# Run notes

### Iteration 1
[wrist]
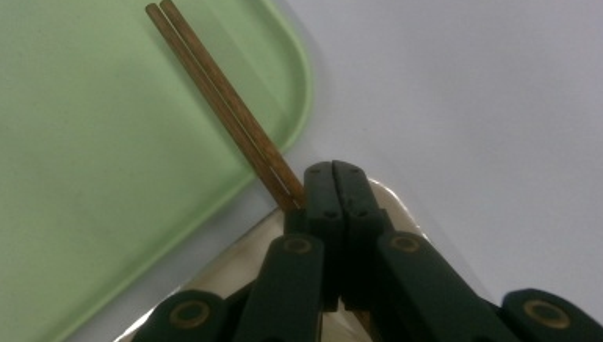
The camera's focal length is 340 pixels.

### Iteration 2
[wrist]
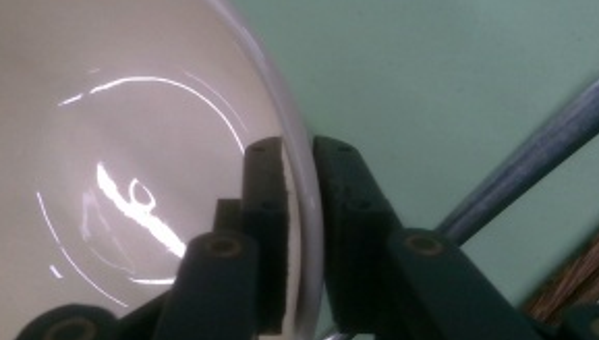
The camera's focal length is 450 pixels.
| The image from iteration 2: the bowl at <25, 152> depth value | 6 inches |
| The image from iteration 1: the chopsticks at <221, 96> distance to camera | 6 inches |
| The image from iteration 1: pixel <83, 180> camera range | 6 inches |
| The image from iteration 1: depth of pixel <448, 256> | 7 inches |
